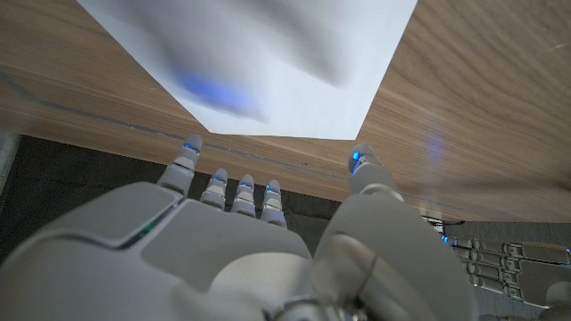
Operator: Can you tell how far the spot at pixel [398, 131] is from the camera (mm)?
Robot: 233 mm
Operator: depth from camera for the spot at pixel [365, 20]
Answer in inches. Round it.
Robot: 5 in
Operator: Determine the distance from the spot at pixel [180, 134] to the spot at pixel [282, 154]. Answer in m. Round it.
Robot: 0.18 m
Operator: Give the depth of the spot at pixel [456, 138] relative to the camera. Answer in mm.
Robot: 231 mm
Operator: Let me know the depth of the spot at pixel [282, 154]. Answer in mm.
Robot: 358 mm
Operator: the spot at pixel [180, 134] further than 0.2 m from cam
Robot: Yes
